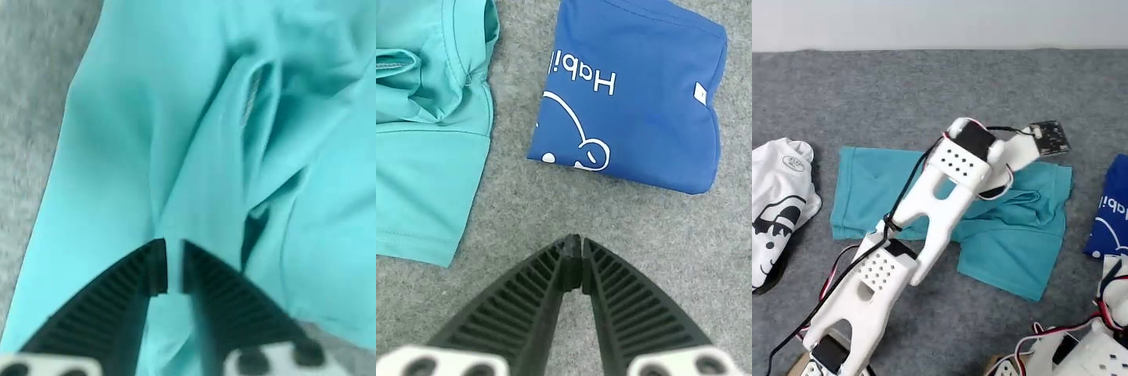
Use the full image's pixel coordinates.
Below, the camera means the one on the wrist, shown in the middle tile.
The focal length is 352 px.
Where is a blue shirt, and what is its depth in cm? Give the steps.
Location: (635, 101)
Edge pixels: (548, 69), (712, 104)
Size in pixels = sqrt((712 - 548)^2 + (104 - 69)^2) = 168 px
Actual size: about 14.3 cm
Distance = focal length * actual size / size in pixels = 352 * 14.3 / 168 = 30.0 cm
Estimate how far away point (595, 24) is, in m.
0.294
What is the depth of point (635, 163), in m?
0.283
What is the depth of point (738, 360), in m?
0.318
